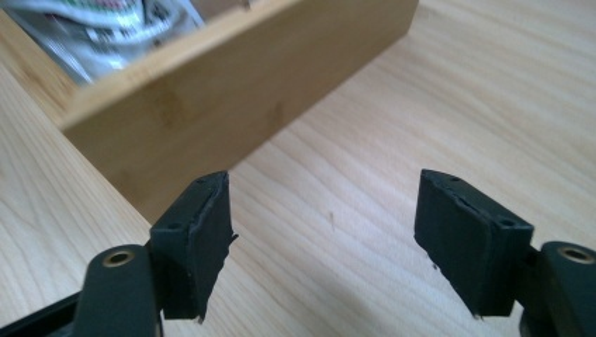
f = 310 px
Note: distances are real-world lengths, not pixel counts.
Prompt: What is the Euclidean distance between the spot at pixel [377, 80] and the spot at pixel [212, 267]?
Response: ~17.5 cm

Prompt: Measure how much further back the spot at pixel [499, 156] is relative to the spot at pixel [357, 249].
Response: ~3.1 cm

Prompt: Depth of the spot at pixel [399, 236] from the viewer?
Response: ~14.7 cm

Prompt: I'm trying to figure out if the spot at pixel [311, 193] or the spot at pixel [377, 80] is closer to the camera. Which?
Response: the spot at pixel [311, 193]

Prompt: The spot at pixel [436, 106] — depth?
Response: ~19.6 cm

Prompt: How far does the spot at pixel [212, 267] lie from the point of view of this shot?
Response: ~7.6 cm

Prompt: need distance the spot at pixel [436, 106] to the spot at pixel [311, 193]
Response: ~10.5 cm

